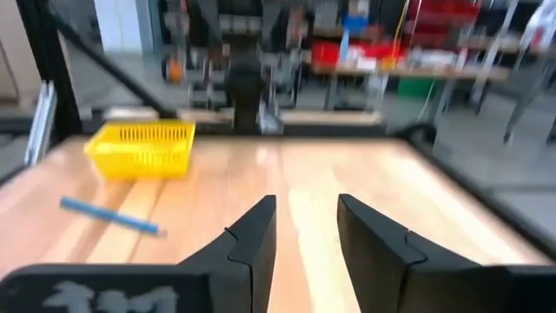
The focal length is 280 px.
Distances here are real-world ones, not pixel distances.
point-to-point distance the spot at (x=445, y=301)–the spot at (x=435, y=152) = 0.6 metres
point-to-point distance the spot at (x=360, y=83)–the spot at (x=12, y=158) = 5.3 metres
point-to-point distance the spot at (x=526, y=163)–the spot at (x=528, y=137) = 0.9 metres
